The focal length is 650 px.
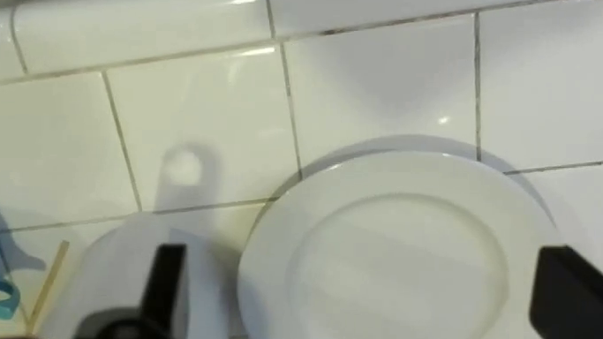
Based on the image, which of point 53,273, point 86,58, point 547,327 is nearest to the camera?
point 547,327

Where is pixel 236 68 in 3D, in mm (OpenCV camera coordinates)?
(-40, -61, 390)

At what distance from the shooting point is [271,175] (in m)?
0.421

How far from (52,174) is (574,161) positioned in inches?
13.16

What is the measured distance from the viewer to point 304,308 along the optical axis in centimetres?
45.3

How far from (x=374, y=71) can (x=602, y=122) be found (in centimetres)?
14.0

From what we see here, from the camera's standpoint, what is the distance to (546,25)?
381 mm

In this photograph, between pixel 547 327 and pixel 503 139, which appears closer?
pixel 547 327

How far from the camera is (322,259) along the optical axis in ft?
1.435

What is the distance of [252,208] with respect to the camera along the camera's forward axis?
1.416ft

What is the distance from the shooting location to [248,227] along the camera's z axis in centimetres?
43.8

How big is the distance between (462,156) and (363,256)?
0.300 ft

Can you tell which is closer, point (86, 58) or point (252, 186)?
point (86, 58)

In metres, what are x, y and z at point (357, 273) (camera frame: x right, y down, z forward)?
(0.037, 0.071, 0.442)

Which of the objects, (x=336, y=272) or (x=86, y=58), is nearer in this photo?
(x=86, y=58)

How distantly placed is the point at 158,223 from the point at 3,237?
116 mm

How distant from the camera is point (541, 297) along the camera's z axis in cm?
16.2

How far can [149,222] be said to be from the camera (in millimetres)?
428

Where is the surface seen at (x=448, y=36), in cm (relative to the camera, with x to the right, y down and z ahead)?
(8.3, -7.6, 38.3)

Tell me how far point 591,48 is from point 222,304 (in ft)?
0.891

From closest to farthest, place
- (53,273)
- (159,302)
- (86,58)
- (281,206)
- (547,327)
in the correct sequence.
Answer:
1. (159,302)
2. (547,327)
3. (86,58)
4. (281,206)
5. (53,273)

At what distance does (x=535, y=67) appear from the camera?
391mm

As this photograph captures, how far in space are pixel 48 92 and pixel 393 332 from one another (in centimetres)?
28.5
